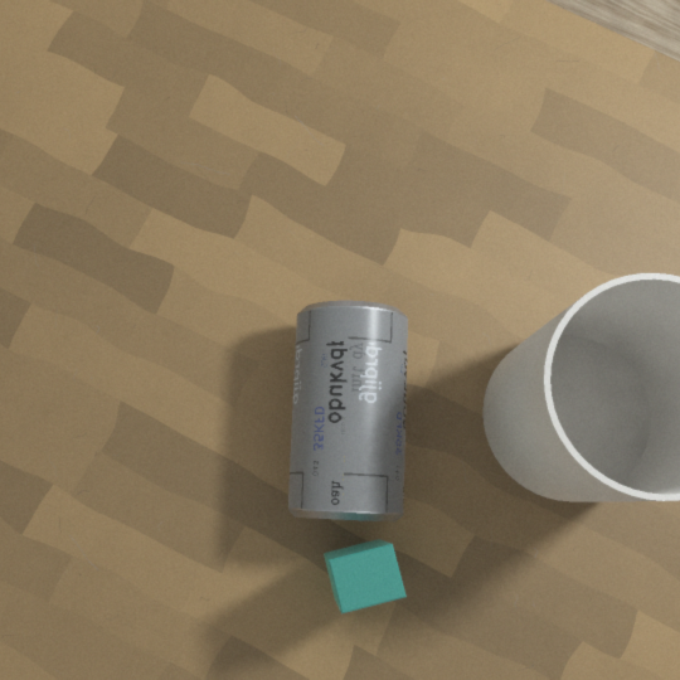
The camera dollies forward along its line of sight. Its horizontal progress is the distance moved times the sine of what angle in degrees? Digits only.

11

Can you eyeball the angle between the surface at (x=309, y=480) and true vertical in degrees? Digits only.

47

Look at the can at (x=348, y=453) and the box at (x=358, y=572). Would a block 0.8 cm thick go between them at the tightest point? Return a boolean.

True

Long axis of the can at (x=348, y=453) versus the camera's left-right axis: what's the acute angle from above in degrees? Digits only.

88

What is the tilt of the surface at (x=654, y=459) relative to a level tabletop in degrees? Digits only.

89

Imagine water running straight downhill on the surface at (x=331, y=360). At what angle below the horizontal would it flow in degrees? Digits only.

22

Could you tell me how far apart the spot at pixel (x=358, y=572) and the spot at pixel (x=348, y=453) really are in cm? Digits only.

6.3

